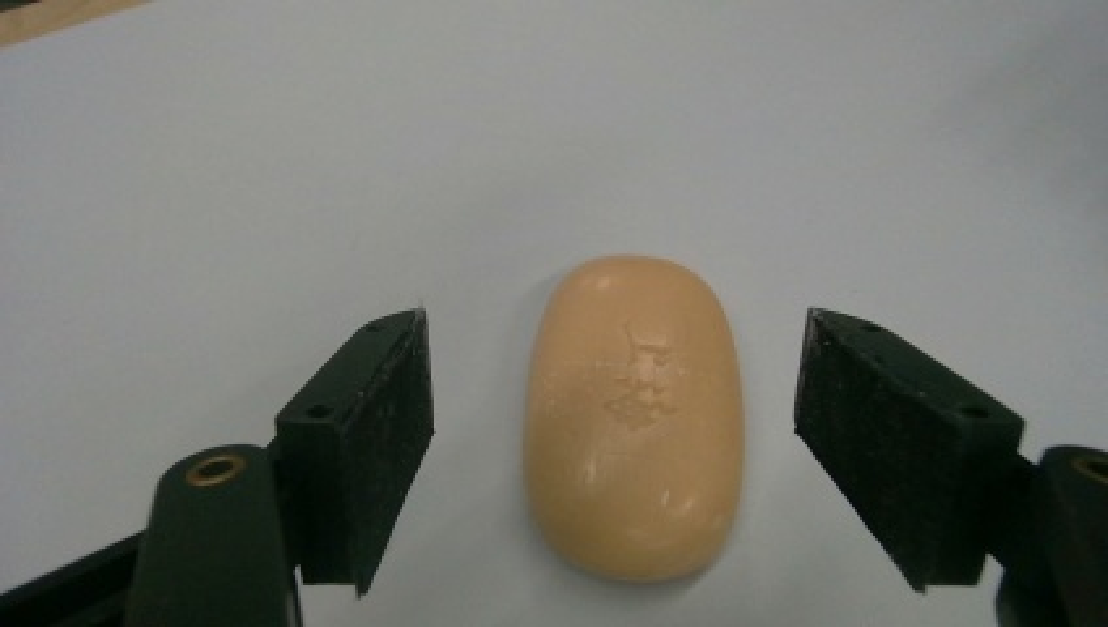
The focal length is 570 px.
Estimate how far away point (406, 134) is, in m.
0.23
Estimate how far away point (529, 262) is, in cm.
19.6
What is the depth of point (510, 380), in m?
0.17
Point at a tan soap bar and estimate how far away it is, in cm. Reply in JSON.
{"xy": [633, 434], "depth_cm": 13.9}
